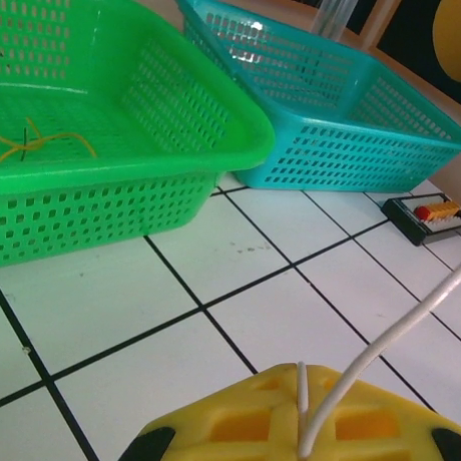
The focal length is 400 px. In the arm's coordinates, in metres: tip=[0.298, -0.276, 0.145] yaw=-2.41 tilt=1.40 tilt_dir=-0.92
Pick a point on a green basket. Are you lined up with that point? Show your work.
Green basket: pixel (97, 69)
Spot straight below the gripper: below the picture
Error right in the picture ≈ -0.164 m
Error up in the picture ≈ 0.341 m
Picture right, in the arm's axes = (cos(yaw), sin(yaw)) = (cos(-2.41), sin(-2.41)) = (-0.744, -0.668)
Picture up, in the arm's axes = (-sin(yaw), cos(yaw)) = (0.668, -0.744)
Move = error right × picture right + error up × picture up = -0.164 × (-0.744, -0.668) + 0.341 × (0.668, -0.744) = (0.350, -0.144) m
Goal = tip + move = (0.298, -0.276) + (0.350, -0.144) = (0.648, -0.420) m
Distance to move = √(0.350² + (-0.144)²) = 0.378 m
Lined up (within 0.02 m)? 0.378 ≥ 0.02, so no
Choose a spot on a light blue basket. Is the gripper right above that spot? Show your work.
Light blue basket: pixel (356, 129)
Spot straight below the gripper: below the picture
Error right in the picture ≈ 0.072 m
Error up in the picture ≈ 0.287 m
Picture right, in the arm's axes = (cos(yaw), sin(yaw)) = (cos(-2.41), sin(-2.41)) = (-0.744, -0.668)
Picture up, in the arm's axes = (-sin(yaw), cos(yaw)) = (0.668, -0.744)
Move = error right × picture right + error up × picture up = 0.072 × (-0.744, -0.668) + 0.287 × (0.668, -0.744) = (0.138, -0.262) m
Goal = tip + move = (0.298, -0.276) + (0.138, -0.262) = (0.436, -0.538) m
Distance to move = √(0.138² + (-0.262)²) = 0.296 m
Lined up (within 0.02 m)? 0.296 ≥ 0.02, so no
